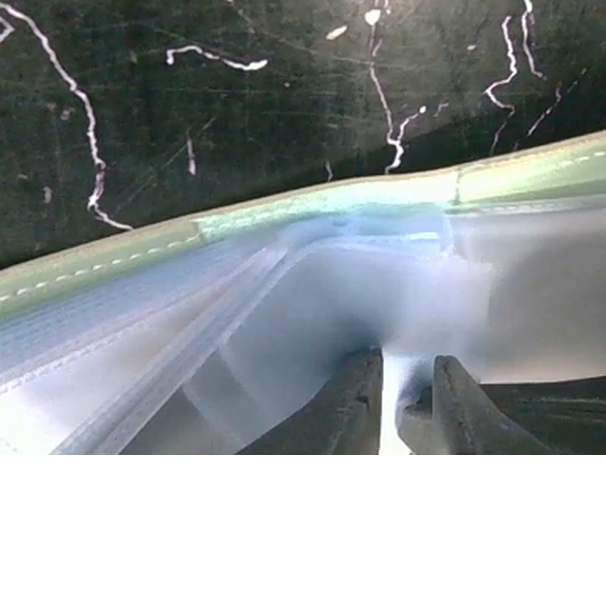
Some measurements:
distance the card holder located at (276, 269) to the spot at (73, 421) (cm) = 5.2
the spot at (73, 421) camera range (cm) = 13.7
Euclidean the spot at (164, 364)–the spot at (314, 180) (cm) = 4.6
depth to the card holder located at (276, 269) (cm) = 12.2
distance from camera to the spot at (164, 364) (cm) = 13.1
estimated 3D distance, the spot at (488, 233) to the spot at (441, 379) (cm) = 2.9
